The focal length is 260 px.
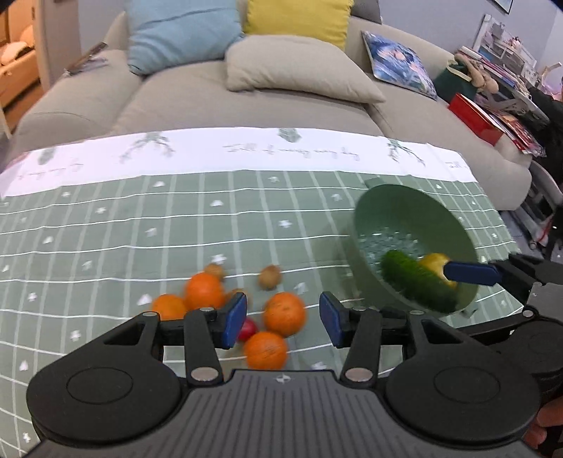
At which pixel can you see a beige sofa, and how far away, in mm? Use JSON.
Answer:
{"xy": [197, 92], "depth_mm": 598}

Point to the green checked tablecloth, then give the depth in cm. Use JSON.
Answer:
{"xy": [141, 226], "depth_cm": 33.3}

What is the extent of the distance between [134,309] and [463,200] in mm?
659

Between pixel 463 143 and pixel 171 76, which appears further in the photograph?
pixel 463 143

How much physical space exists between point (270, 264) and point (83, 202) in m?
0.329

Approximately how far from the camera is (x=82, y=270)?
27.4cm

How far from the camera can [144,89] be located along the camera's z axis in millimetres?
627

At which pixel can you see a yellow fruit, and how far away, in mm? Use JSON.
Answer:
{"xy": [436, 262], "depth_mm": 296}

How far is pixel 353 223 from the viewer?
0.920ft

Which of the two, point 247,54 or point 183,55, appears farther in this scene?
point 183,55

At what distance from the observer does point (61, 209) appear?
324 mm

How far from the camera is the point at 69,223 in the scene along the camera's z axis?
0.311m

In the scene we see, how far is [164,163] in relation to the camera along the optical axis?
1.375ft

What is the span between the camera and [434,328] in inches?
3.13

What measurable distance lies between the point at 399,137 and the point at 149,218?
2.119 feet

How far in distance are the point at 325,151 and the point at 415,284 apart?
33.7 centimetres

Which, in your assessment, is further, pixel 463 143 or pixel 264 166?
pixel 463 143

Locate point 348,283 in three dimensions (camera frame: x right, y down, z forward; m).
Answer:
(0.085, 0.063, 0.328)

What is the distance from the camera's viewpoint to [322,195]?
1.376ft

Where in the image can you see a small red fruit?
(248, 329)

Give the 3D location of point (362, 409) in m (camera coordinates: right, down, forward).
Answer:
(0.018, 0.039, 0.048)

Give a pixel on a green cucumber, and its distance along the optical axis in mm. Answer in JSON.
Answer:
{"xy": [415, 282], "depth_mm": 265}

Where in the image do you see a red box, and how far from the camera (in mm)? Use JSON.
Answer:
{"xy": [475, 118], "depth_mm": 793}
